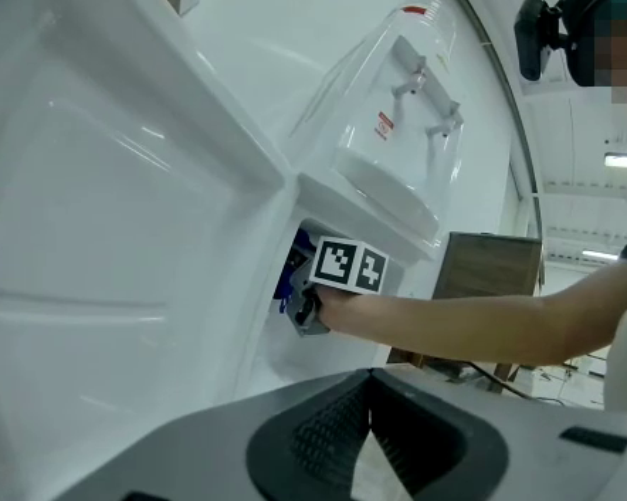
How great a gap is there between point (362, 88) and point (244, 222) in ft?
0.811

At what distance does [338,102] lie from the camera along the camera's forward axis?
0.809ft

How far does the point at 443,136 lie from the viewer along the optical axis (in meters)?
0.406

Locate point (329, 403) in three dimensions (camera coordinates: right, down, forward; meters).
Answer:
(0.004, 0.056, 0.068)

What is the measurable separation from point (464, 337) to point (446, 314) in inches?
1.28

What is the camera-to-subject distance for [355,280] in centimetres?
24.6

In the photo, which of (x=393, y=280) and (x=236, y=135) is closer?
(x=236, y=135)

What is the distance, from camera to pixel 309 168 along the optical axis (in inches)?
9.37

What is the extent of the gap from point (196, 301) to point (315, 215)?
0.586 ft

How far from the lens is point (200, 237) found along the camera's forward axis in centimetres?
20.6

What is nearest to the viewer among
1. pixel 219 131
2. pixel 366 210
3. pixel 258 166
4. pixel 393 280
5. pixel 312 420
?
pixel 312 420

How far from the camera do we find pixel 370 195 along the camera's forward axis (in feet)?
0.895

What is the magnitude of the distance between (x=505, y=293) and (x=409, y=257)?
77.6 centimetres

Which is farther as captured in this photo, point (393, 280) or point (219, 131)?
point (393, 280)

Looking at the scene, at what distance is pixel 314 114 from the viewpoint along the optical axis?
0.803ft

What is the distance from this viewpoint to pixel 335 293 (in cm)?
27.2

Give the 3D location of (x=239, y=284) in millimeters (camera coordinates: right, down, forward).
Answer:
(-77, 34, 221)
